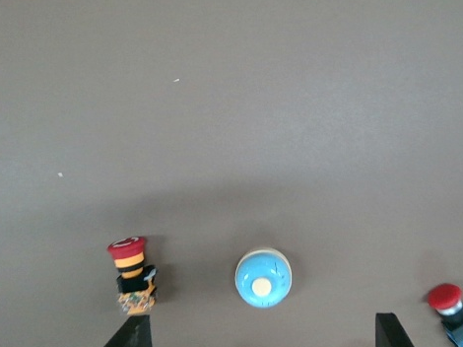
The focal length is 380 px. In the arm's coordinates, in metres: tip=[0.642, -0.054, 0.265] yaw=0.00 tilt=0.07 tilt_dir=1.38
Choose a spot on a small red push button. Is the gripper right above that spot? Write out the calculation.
Small red push button: pixel (455, 313)
Spot straight below the gripper: (272, 224)
Offset right in the picture ≈ 0.199 m
Offset up in the picture ≈ -0.099 m
Picture right, in the arm's axes = (cos(yaw), sin(yaw)) = (cos(0.00), sin(0.00)) = (1.000, 0.000)
Picture up, in the arm's axes = (-sin(yaw), cos(yaw)) = (0.000, 1.000)
Move = offset right × picture right + offset up × picture up = 0.199 × (1.000, 0.000) + (-0.099) × (0.000, 1.000) = (0.199, -0.099) m
New position = tip + move = (0.642, -0.054) + (0.199, -0.099) = (0.841, -0.153) m
Length of the move = √(0.199² + (-0.099)²) = 0.222 m
Lined up (within 0.02 m)? 0.222 ≥ 0.02, so no
